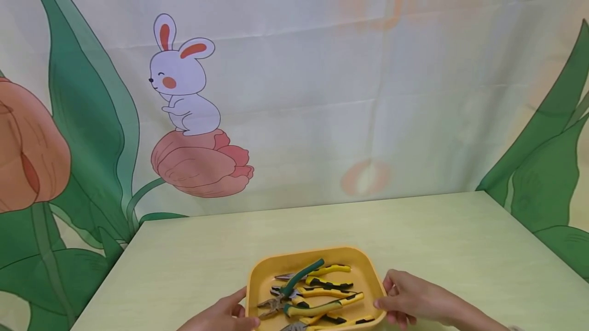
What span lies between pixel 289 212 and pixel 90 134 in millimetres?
542

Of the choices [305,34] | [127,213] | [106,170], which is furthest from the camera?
[127,213]

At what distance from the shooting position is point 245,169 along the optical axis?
2.022ft

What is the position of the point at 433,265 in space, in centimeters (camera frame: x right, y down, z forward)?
(28.9, 24.6, 53.8)

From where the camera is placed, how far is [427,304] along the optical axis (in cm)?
34.0

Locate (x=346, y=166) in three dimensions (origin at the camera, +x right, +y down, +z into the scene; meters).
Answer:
(0.118, 0.006, 0.644)

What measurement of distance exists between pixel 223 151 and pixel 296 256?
311 mm

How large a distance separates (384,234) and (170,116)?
59.3 cm

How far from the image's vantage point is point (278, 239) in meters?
0.667

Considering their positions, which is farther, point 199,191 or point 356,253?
point 199,191

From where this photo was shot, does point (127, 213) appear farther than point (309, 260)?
Yes

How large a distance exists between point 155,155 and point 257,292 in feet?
1.337

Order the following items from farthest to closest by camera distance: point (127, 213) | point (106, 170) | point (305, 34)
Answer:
point (127, 213), point (106, 170), point (305, 34)

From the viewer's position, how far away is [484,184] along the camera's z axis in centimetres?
70.8

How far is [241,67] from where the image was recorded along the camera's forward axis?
47.1 cm

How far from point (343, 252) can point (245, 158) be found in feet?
1.065

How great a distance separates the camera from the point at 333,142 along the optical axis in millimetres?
593

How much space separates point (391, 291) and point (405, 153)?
0.377 metres

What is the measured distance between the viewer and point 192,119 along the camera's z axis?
0.518 meters

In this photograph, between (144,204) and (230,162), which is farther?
(144,204)

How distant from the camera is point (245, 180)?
0.640 metres

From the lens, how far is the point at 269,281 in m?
0.514

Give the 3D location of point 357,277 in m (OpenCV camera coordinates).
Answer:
(0.118, 0.262, 0.511)
